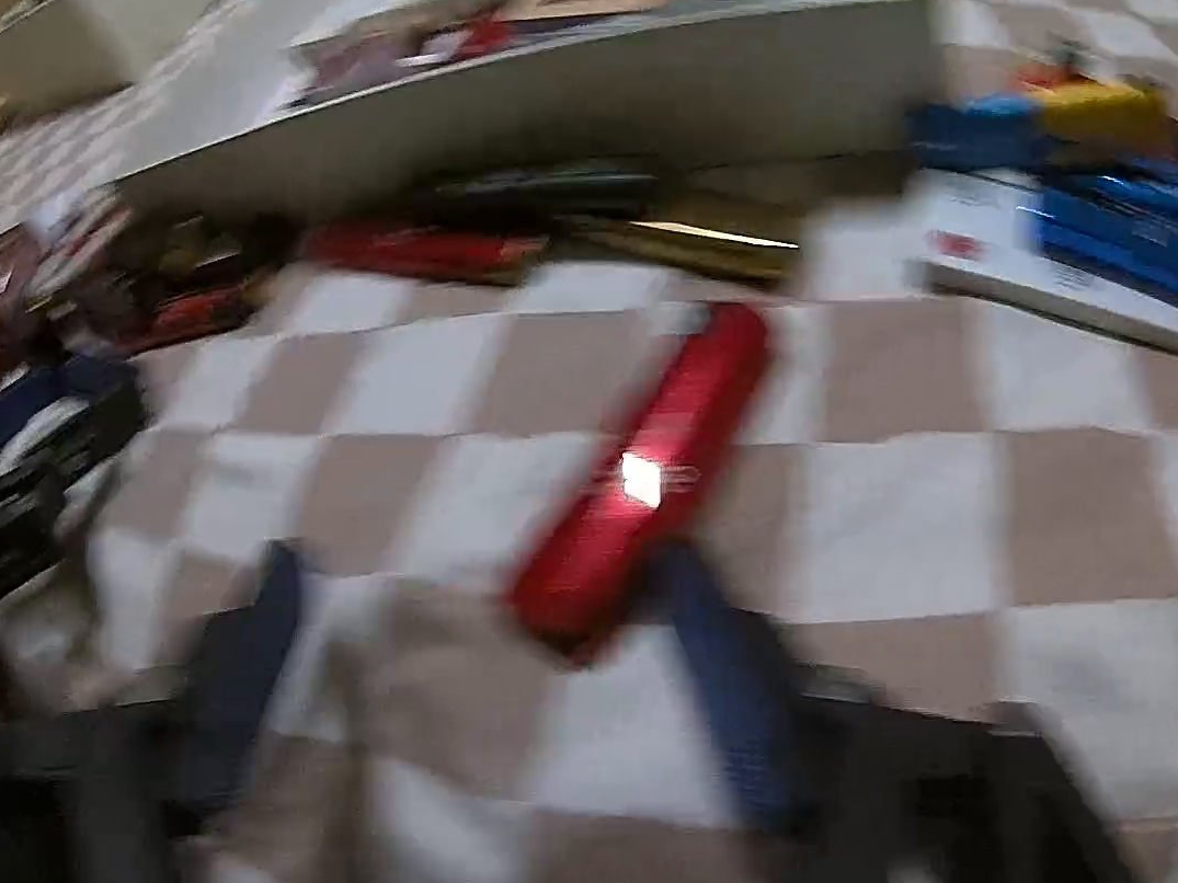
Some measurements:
With the gripper camera fixed, should the box at (90,37) be shifted right or left to centre it horizontally? -> right
which direction in depth does the box at (90,37) travel to get to the red lighter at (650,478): farther from the camera or closer to it? -> closer
For the box at (90,37) to end up at the red lighter, does it shift right or left? -> right
Please say whether the red lighter is too wide for gripper fingers that open to 5 cm. Write 1 for yes and 0 for no. -> 0
